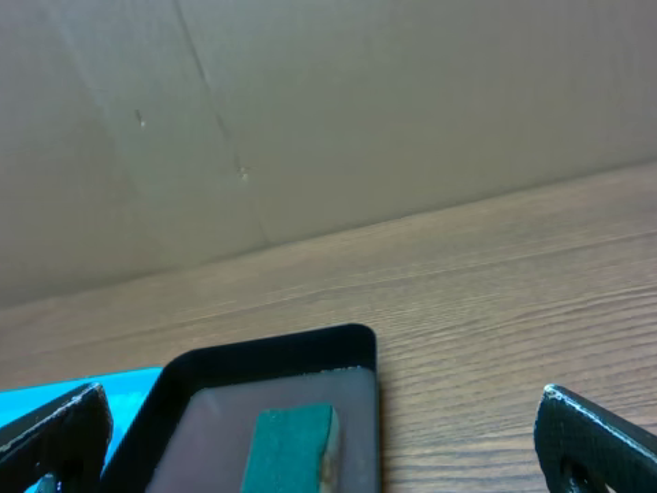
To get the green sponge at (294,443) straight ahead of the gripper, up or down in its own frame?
down
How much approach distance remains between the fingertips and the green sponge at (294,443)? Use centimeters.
14 centimeters
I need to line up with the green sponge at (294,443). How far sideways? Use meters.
0.02 meters left
